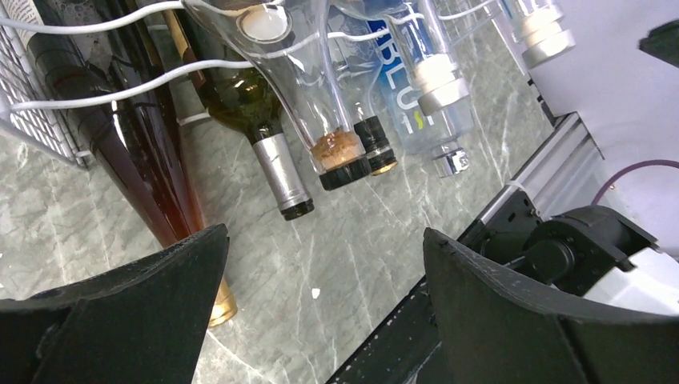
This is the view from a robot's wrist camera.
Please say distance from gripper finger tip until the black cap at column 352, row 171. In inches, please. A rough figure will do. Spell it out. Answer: Two inches
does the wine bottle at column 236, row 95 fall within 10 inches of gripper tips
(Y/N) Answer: Y
